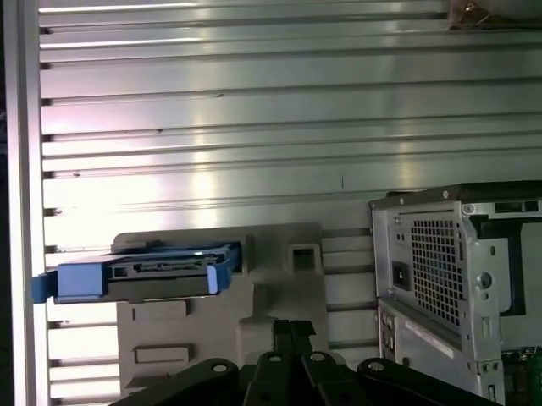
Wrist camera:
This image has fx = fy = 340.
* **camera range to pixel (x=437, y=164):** 37.0 centimeters
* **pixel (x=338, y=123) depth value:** 37.0 centimeters
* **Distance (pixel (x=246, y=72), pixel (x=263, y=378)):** 34.0 centimeters
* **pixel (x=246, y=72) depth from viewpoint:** 37.0 centimeters
